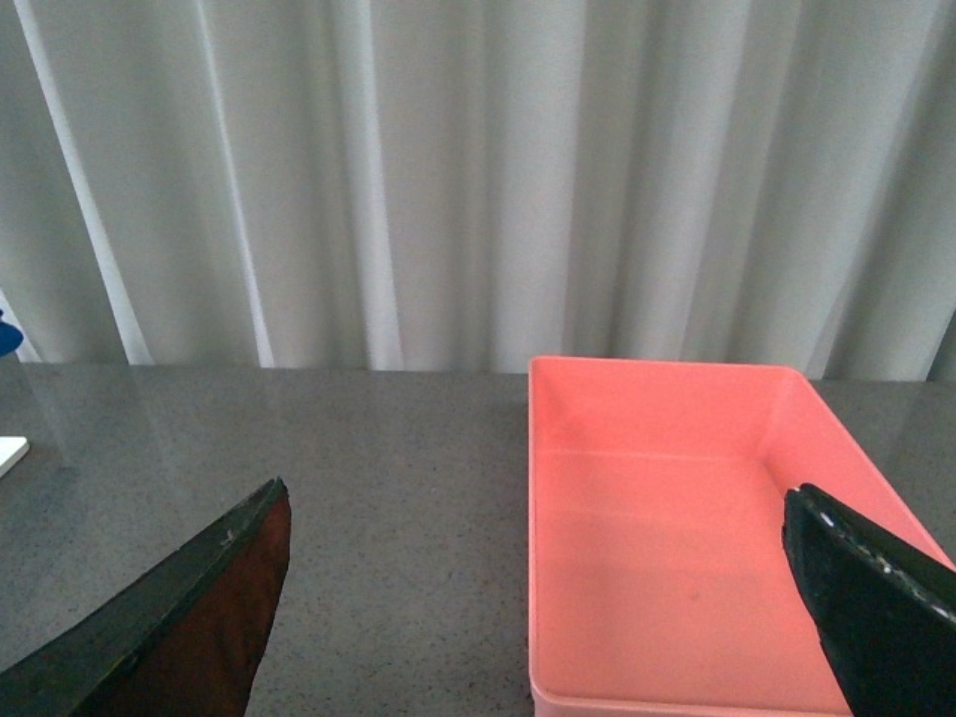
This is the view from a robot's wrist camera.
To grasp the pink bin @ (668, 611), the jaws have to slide right.
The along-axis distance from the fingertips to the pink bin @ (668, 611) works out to 20.3 cm.
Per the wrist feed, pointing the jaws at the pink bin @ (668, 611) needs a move down.
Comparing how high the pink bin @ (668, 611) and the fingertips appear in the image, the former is lower.
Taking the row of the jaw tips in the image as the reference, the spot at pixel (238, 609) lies below it.
